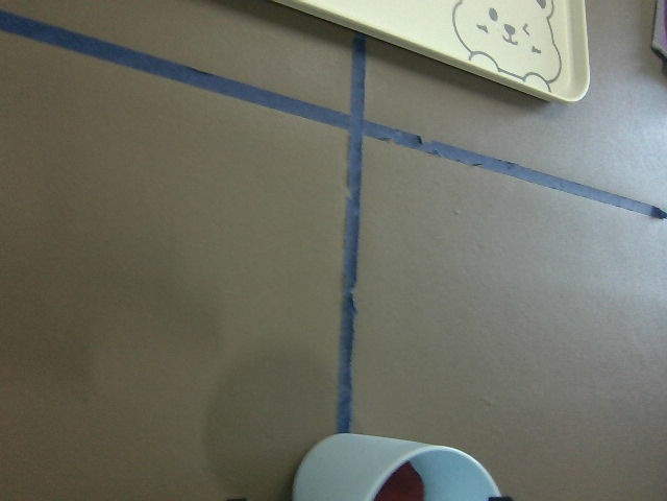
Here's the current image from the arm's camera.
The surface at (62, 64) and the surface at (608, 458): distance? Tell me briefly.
They're about 43.4 centimetres apart.
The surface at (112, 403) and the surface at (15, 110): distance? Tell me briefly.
They're about 13.9 centimetres apart.
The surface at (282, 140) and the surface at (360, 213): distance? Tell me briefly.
They're about 6.2 centimetres apart.
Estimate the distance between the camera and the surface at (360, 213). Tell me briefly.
I'd say 29.2 centimetres.
